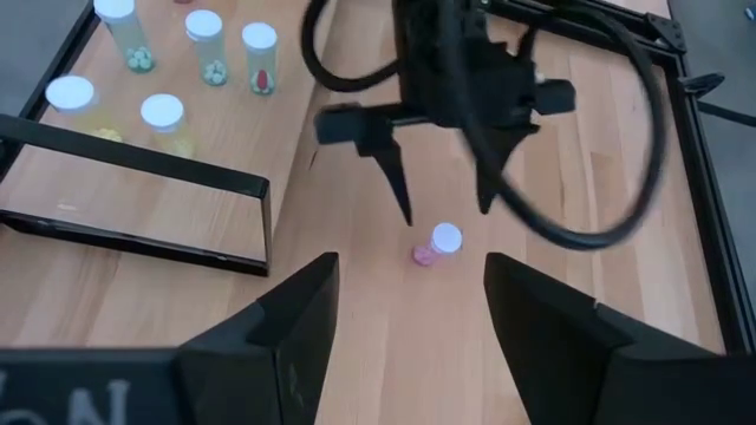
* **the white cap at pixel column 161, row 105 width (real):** 27 mm
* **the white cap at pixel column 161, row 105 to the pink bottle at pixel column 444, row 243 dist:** 237 mm
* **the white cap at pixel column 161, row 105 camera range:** 261 mm
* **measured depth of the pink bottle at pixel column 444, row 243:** 324 mm
